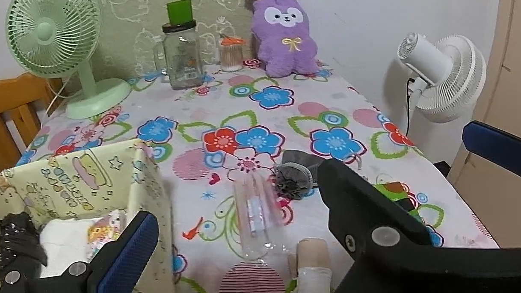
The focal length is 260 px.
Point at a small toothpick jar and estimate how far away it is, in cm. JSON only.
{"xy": [230, 54], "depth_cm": 57.9}
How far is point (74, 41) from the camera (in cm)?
36.1
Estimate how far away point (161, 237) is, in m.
0.199
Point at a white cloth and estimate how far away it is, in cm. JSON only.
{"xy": [61, 238], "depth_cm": 20.1}
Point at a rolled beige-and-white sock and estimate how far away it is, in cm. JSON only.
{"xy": [310, 274], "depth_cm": 19.7}
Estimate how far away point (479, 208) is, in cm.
96.3
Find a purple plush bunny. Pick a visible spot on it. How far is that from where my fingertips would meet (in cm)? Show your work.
Where the fingertips would meet: pixel (258, 209), depth ≈ 13.1 cm
Purple plush bunny: pixel (284, 34), depth ≈ 53.9 cm
Forward = object depth - fingertip depth = 53.9 - 13.1 = 40.8 cm
Right of the fingertips ≈ 5.5 cm
Down from the fingertips ≈ -26.5 cm
Straight-line distance = sqrt(forward^2 + right^2 + down^2) = sqrt(40.8^2 + 5.5^2 + (-26.5)^2) = 49.0 cm
